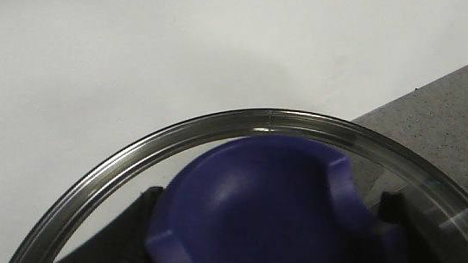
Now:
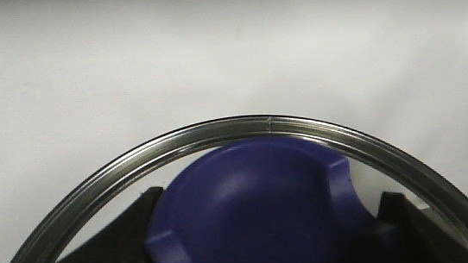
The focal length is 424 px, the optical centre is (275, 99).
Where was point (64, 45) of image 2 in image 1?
out of view
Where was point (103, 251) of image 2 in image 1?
on the gripper
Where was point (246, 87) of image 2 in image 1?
[27, 69]
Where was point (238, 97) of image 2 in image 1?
[22, 83]
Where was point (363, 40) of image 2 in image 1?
out of view
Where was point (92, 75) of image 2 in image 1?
out of view
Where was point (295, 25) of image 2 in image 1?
out of view
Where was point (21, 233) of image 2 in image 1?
out of view
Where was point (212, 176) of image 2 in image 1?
on the gripper
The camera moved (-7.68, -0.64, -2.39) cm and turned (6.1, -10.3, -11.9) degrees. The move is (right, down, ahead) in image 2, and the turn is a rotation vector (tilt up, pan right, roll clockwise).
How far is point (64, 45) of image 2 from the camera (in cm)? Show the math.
Match in image 1: out of view, so can't triangulate
Estimated depth ~ 25.0 cm
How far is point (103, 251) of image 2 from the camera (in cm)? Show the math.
Match in image 1: it moves with the camera, so can't triangulate
Estimated depth ~ 7.8 cm
